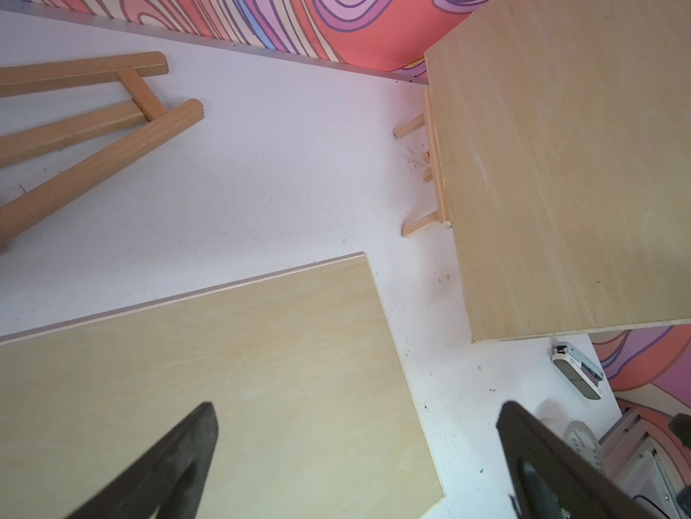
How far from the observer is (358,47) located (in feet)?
1.746

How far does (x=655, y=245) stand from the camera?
250 mm

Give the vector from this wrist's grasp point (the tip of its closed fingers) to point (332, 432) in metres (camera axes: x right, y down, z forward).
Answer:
(-0.017, 0.130, 0.229)

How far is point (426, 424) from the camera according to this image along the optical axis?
1.232 ft

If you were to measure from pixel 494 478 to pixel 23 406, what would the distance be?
20.07 inches

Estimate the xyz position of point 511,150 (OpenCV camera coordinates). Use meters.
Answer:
(0.202, -0.124, 0.343)

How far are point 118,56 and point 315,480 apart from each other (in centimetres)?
47.9

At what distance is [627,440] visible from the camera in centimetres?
51.7

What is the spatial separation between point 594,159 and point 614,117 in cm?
4.1

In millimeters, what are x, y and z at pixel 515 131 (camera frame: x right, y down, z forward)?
(207, -146, 341)

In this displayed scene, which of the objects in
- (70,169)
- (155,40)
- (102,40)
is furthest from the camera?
(155,40)

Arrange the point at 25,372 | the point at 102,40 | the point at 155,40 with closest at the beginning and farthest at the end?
the point at 25,372 < the point at 102,40 < the point at 155,40

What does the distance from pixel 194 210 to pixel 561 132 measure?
0.422 meters

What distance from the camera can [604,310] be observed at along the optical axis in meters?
0.269

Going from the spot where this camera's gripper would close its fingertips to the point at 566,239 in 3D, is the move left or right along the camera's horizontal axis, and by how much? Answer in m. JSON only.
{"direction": "right", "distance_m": 0.229}

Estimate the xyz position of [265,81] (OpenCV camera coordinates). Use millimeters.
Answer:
(-119, -252, 439)

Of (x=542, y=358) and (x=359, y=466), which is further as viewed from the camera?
(x=542, y=358)

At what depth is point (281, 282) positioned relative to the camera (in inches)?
13.93

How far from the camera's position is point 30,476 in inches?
9.15

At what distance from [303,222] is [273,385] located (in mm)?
191

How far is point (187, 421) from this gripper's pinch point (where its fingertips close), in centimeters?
5.0

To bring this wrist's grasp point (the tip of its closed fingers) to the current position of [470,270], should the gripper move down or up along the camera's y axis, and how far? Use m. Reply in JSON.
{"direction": "up", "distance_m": 0.037}

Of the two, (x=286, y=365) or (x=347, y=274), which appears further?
(x=347, y=274)

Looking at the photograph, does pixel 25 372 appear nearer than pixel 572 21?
Yes

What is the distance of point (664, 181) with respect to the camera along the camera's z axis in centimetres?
25.1

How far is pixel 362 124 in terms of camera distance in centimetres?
49.6

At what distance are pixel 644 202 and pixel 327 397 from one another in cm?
36.7
